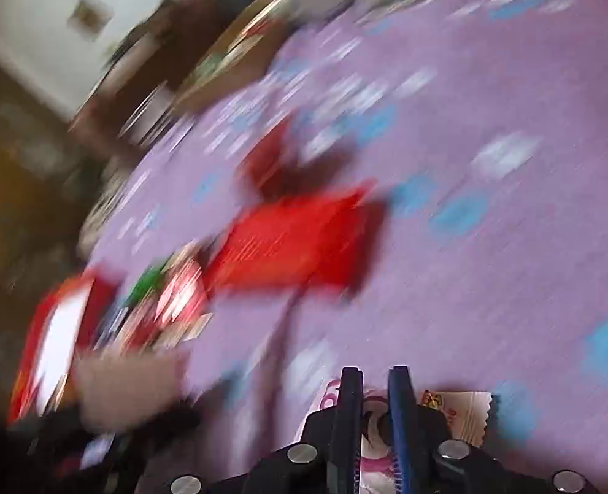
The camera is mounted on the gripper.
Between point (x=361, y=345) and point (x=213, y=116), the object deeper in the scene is point (x=213, y=116).
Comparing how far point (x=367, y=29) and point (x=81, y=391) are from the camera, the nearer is point (x=81, y=391).
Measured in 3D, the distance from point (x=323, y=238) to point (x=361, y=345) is 5.6 cm.
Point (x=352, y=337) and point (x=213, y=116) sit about 38.7 cm from each other.
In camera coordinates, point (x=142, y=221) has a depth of 42.2 cm.
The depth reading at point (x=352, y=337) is 16.1 cm.
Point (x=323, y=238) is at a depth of 18.4 cm.
